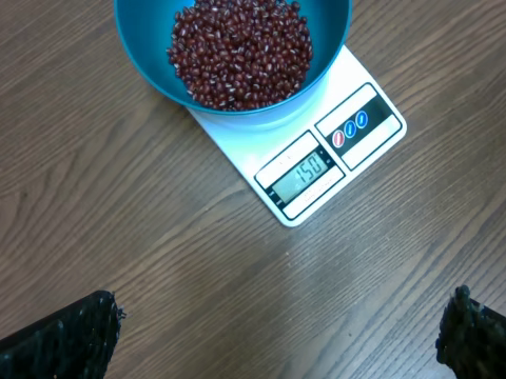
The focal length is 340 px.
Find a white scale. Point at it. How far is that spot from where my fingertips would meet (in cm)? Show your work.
Where the fingertips would meet: at (282, 311), depth ≈ 9.5 cm
White scale: at (302, 146), depth ≈ 31.4 cm
Ahead = object depth − fingertip depth = 31.4 − 9.5 = 21.9 cm
Right of the fingertips ≈ 1.5 cm
Down from the fingertips ≈ -7.4 cm
Straight-line distance = √(ahead² + right² + down²) = √(21.9² + 1.5² + (-7.4)²) = 23.2 cm
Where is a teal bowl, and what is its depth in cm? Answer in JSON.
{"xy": [144, 16], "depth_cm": 26.1}
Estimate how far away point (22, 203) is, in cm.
32.3
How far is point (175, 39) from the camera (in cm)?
29.3
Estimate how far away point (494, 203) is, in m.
0.337
